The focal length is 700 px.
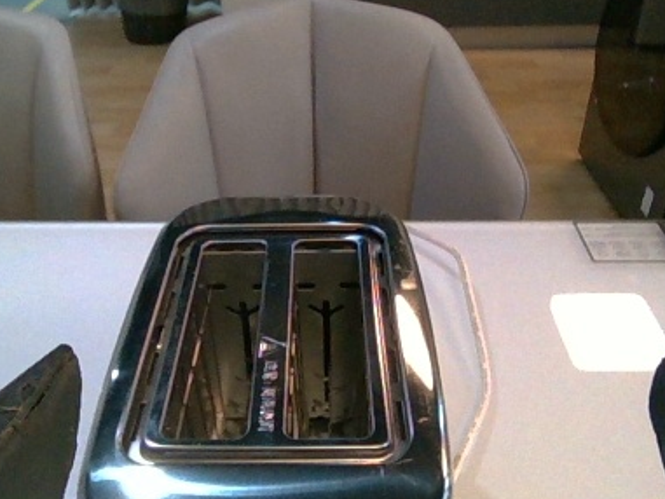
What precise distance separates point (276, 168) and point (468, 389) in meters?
0.457

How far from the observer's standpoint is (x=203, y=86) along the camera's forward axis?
86.6 centimetres

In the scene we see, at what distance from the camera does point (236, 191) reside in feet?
2.972

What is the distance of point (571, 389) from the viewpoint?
1.880ft

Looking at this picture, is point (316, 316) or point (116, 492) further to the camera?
point (316, 316)

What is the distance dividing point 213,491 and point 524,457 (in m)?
0.314

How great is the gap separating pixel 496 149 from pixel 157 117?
1.352 feet

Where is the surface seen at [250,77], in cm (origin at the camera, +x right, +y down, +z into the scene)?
(-10.6, -22.2, 88.3)

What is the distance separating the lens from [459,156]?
869 millimetres

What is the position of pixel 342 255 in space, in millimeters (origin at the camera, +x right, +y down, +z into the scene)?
(6, 3, 414)

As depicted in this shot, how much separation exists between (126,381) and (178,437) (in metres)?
0.038

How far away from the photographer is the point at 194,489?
27.3cm

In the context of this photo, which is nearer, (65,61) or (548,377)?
(548,377)

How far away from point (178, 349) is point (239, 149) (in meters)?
0.588

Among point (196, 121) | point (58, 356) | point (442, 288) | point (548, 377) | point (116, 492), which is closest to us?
point (58, 356)

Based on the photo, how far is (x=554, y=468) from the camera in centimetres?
51.2

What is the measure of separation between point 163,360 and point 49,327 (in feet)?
1.152

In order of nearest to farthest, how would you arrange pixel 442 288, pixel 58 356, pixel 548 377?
pixel 58 356 < pixel 548 377 < pixel 442 288

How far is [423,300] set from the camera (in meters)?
0.370

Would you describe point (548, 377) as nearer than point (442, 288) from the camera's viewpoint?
Yes

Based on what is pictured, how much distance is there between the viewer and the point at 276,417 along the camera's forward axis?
301mm

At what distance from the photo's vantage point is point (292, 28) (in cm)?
89.2

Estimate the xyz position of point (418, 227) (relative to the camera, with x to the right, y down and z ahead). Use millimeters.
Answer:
(94, -25, 772)
